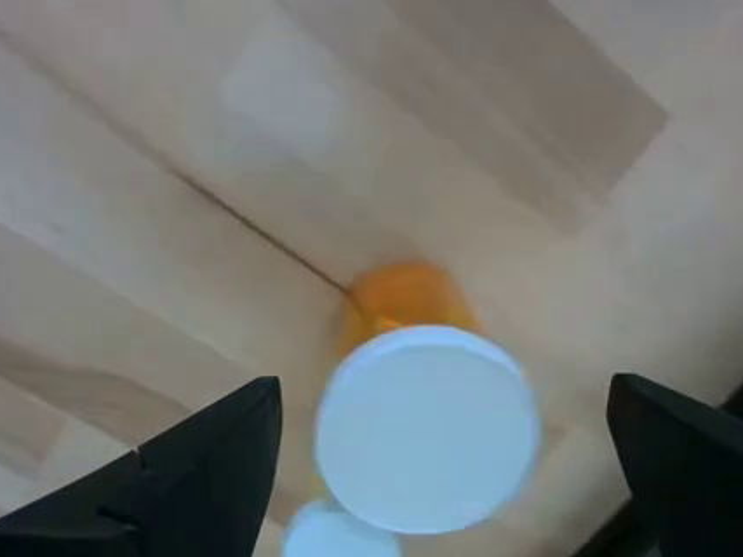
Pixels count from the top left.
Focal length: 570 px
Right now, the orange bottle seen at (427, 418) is 8 mm from the gripper tips.
